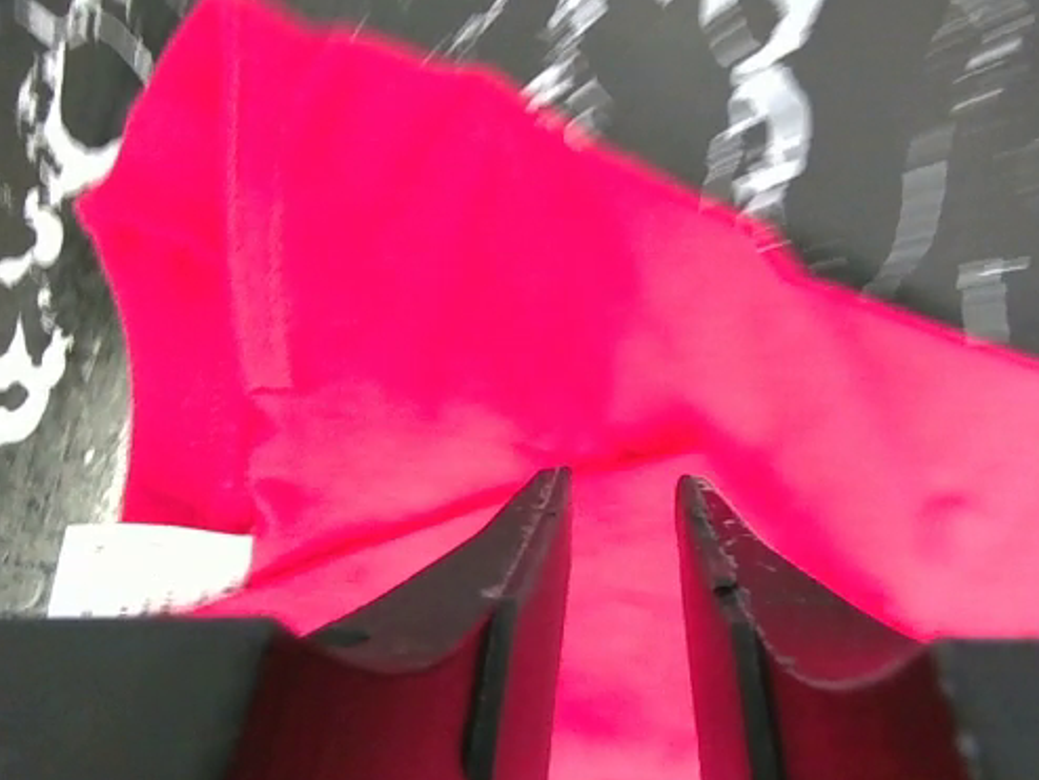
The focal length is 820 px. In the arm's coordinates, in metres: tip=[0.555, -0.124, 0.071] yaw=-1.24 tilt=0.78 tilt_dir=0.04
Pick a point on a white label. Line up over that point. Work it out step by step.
White label: at (118, 570)
Going straight down, the gripper lands at: (565, 444)
Offset right in the picture ≈ -0.100 m
Offset up in the picture ≈ -0.025 m
Picture right, in the arm's axes = (cos(yaw), sin(yaw)) = (cos(-1.24), sin(-1.24)) = (0.325, -0.946)
Picture up, in the arm's axes = (-sin(yaw), cos(yaw)) = (0.946, 0.325)
Move = offset right * picture right + offset up * picture up = -0.100 * (0.325, -0.946) + (-0.025) * (0.946, 0.325) = (-0.056, 0.086) m
Target = tip + move = (0.555, -0.124) + (-0.056, 0.086) = (0.499, -0.038) m
Length of the move = sqrt((-0.056)^2 + 0.086^2) = 0.103 m
Lined up to begin with (within 0.02 m)? 0.103 >= 0.02, so no
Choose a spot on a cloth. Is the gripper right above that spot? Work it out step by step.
Cloth: at (404, 301)
Going straight down, the gripper lands at: (565, 444)
Offset right in the picture ≈ -0.038 m
Offset up in the picture ≈ 0.035 m
Picture right, in the arm's axes = (cos(yaw), sin(yaw)) = (cos(-1.24), sin(-1.24)) = (0.325, -0.946)
Picture up, in the arm's axes = (-sin(yaw), cos(yaw)) = (0.946, 0.325)
Move = offset right * picture right + offset up * picture up = -0.038 * (0.325, -0.946) + 0.035 * (0.946, 0.325) = (0.021, 0.047) m
Target = tip + move = (0.555, -0.124) + (0.021, 0.047) = (0.576, -0.077) m
Length of the move = sqrt(0.021^2 + 0.047^2) = 0.051 m
Lined up (within 0.02 m)? 0.051 >= 0.02, so no
